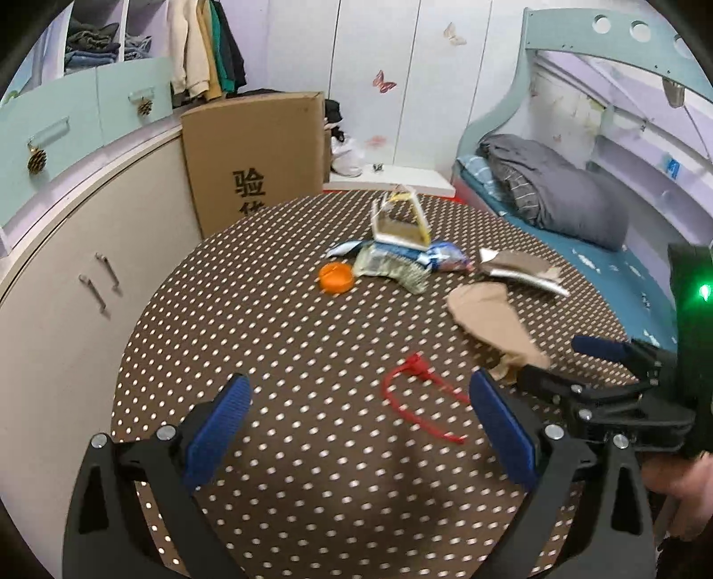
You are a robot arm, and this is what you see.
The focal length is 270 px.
1. What's the range from the camera to the surface at <202, 138>?
63.2 cm
2. Estimate depth: the surface at <268, 434>.
15.1 cm
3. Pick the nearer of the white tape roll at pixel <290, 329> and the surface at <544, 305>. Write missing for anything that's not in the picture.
missing
